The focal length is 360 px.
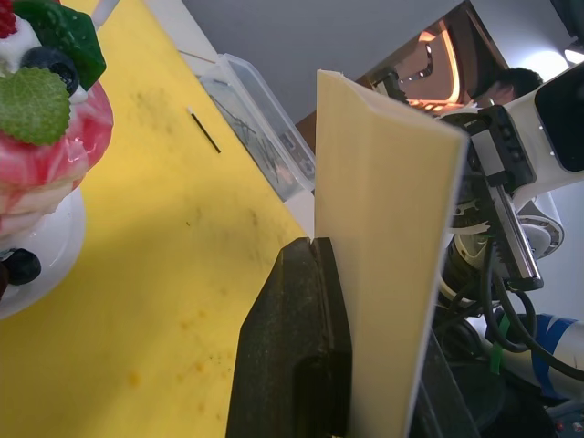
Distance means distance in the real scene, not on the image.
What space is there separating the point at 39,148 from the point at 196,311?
0.14 m

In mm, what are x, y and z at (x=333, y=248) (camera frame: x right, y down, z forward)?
(9, 7, 75)

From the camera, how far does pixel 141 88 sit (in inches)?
12.61

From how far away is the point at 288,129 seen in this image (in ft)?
2.02

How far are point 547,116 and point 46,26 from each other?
8.50 inches

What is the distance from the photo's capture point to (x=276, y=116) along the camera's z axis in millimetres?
603

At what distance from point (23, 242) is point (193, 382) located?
109 mm

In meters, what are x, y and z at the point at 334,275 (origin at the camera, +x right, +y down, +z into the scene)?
(0.008, 0.011, 0.068)

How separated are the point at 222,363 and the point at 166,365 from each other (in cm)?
4.3

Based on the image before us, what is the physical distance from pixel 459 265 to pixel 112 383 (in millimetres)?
250

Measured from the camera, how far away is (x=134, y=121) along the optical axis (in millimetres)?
282

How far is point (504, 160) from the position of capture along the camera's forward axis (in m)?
0.17

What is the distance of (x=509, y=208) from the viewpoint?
0.560 feet

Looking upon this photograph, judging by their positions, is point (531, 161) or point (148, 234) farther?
point (148, 234)

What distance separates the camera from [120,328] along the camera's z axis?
0.17m

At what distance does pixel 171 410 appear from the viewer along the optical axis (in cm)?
17.3

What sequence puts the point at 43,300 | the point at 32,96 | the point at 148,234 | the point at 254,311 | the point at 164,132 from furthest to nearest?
the point at 164,132
the point at 148,234
the point at 43,300
the point at 32,96
the point at 254,311

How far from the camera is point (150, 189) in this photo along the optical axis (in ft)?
0.83

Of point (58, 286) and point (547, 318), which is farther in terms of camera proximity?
point (547, 318)

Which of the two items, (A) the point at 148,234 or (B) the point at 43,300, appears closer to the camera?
(B) the point at 43,300

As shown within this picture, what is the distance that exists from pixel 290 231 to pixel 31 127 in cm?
34.8

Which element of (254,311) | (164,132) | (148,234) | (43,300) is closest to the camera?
(254,311)

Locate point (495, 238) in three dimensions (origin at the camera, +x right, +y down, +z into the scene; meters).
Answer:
(0.100, 0.011, 0.175)
